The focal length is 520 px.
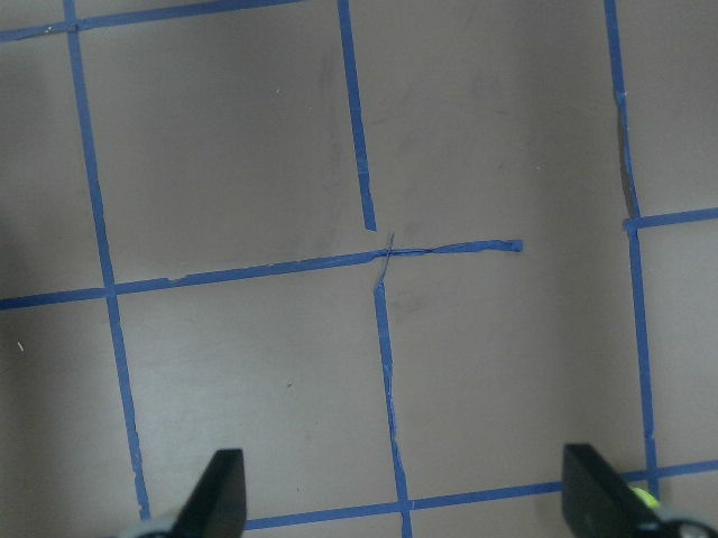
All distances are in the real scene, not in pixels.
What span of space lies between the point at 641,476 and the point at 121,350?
0.501 metres

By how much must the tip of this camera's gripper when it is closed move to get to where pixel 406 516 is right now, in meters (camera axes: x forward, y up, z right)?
(0.333, -0.175, 0.031)

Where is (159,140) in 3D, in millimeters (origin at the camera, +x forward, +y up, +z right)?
(464, 116, -179)

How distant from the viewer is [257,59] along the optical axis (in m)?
0.460

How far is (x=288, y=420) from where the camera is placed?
0.485 meters

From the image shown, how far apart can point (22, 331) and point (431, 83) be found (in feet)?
1.422

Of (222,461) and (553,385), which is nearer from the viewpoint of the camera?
(222,461)

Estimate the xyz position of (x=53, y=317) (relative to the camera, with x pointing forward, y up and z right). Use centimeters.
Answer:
(47.5, -4.3, -28.1)

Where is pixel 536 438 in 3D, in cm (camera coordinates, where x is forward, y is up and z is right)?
(48.9, -15.8, 16.5)

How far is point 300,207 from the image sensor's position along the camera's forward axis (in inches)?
18.50

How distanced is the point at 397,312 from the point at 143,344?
0.772 ft

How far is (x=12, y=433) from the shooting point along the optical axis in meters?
0.483

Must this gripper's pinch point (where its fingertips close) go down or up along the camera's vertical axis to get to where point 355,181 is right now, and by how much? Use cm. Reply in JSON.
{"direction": "up", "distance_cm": 13.9}

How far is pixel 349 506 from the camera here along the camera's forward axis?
492 mm

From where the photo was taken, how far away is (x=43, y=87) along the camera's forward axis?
46.0 centimetres

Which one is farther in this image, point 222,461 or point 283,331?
point 283,331

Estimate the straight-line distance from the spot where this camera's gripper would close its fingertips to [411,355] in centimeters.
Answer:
32.3

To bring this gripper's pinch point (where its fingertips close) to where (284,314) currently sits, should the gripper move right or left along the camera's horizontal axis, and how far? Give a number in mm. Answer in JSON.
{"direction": "left", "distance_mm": 82}

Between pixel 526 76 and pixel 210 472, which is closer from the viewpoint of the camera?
pixel 210 472

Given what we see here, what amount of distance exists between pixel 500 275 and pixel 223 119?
0.286 metres

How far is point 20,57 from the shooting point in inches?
18.01

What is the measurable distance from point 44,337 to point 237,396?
0.184 m

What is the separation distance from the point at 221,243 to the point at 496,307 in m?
0.257

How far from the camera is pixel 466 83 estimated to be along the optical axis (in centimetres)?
46.3

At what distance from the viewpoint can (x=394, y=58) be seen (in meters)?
0.461
